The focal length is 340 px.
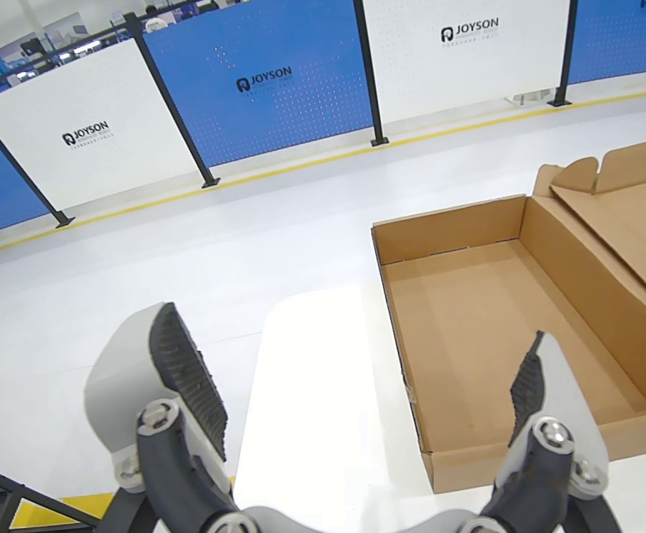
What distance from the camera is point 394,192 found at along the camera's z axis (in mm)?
2174

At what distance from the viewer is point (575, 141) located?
214.6cm

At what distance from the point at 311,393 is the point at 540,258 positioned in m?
0.331

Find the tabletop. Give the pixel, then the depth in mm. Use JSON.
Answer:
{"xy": [311, 417], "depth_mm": 330}

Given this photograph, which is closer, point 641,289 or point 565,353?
point 641,289

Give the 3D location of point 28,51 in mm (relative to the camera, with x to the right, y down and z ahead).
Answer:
(-2971, -2176, 3697)

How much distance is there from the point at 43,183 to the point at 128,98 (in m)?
1.092

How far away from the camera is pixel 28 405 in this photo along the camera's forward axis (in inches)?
57.45

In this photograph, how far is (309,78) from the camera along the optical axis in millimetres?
2729

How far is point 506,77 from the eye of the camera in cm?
260.1

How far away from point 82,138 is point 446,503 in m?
3.559

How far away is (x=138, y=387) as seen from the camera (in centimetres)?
7.8

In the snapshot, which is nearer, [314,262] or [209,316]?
[209,316]

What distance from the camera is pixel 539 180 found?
446mm

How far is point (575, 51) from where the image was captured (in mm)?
2469

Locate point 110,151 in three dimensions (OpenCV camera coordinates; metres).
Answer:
(-1.725, -0.926, 3.002)

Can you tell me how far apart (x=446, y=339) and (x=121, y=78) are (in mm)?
3219

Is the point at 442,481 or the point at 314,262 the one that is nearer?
the point at 442,481
